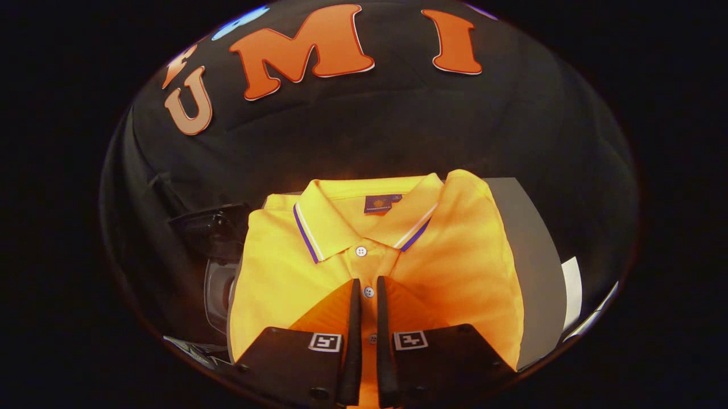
How far from the camera would you say the spot at pixel [440, 84] is, in cm?

38.7

Tell me the distance between the camera and the spot at pixel [335, 147]. Measure in cm.

55.8

Guess how far the spot at pixel [425, 166] is from the lens. Measure in cm.

64.1

please estimate depth for the spot at pixel [424, 153]
Measure in cm.

59.7

is the spot at pixel [481, 133] closer than 39 cm to the camera
Return a boolean.

False

